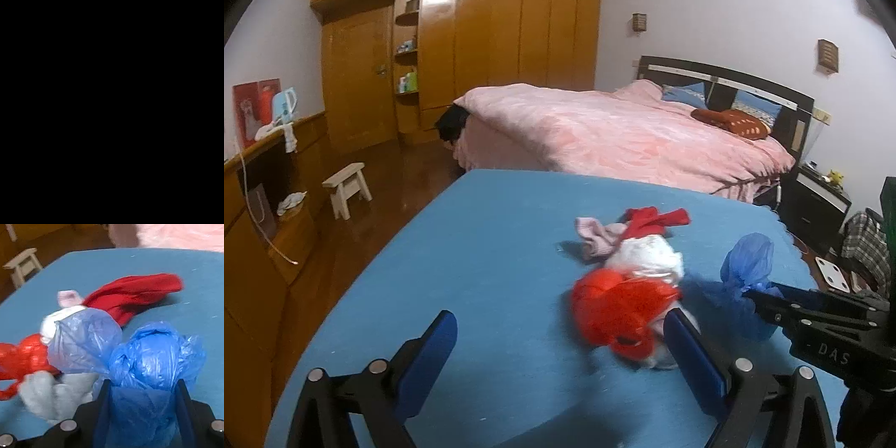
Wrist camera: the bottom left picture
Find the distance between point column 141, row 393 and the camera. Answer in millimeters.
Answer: 107 millimetres
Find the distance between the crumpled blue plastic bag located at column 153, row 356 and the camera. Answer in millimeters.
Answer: 114 millimetres
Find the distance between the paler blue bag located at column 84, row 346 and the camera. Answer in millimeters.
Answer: 119 millimetres
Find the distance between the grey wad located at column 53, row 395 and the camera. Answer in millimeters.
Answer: 141 millimetres
